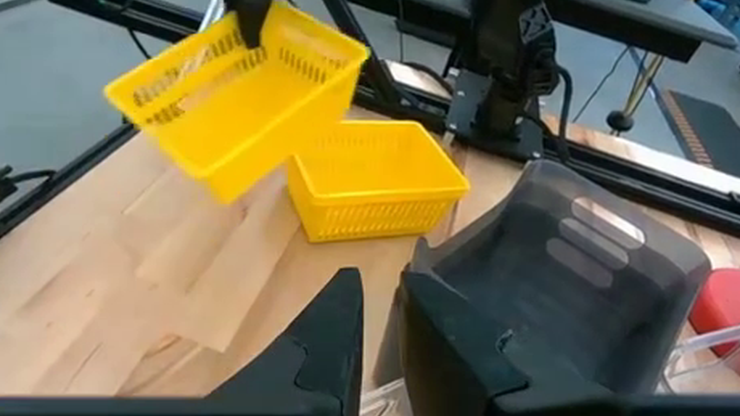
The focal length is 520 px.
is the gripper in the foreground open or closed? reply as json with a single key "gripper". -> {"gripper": "closed"}
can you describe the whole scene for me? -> a wooden work surface has yellow plastic containers and a dark grey see-through bin, with black gripper fingers in the foreground. one of the yellow containers is tilted up in the air by something black at the top. there's black framing and cables in the background, and something red at the right edge.
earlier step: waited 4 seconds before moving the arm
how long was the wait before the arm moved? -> the wait was 4 seconds.
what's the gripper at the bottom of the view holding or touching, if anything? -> it looks like it's touching or gripping the edge of the dark grey plastic bin.
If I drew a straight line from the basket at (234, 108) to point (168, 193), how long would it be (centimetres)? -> The distance of the basket at (234, 108) from point (168, 193) is about 12.1 centimetres.
